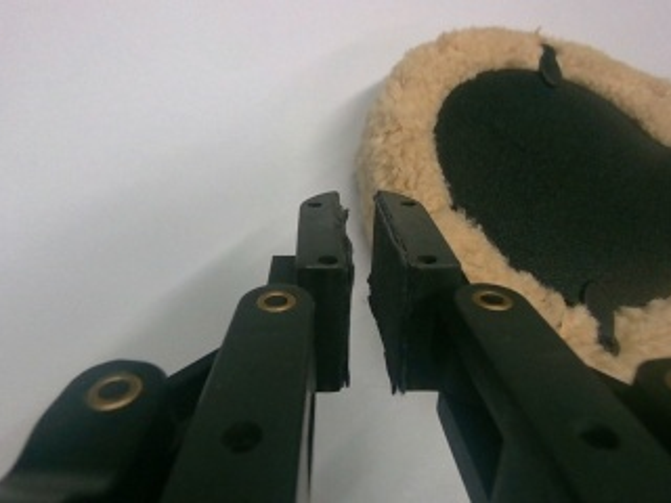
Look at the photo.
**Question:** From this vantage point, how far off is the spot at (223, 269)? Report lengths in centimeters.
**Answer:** Roughly 14.2 centimeters

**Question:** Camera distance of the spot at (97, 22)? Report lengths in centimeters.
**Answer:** Roughly 17.7 centimeters

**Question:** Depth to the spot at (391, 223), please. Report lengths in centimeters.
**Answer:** Roughly 9.7 centimeters

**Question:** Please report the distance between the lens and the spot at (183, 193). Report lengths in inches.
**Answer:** Roughly 5.9 inches

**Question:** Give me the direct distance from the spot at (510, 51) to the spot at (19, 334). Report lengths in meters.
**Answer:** Roughly 0.195 meters

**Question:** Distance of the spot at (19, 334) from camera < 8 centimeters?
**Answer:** No

